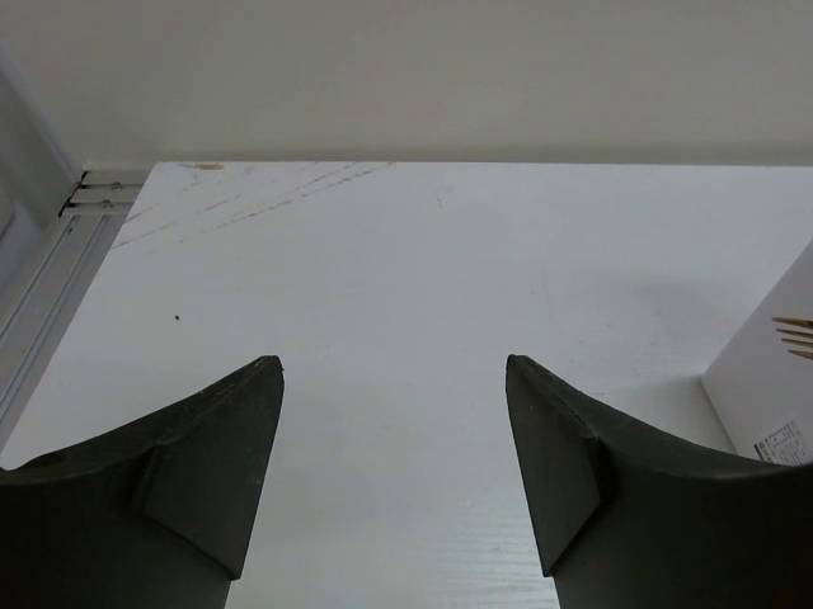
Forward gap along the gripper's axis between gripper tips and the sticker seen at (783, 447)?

3.4 centimetres

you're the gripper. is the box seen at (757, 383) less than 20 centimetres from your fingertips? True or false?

false

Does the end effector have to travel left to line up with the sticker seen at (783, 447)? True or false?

false

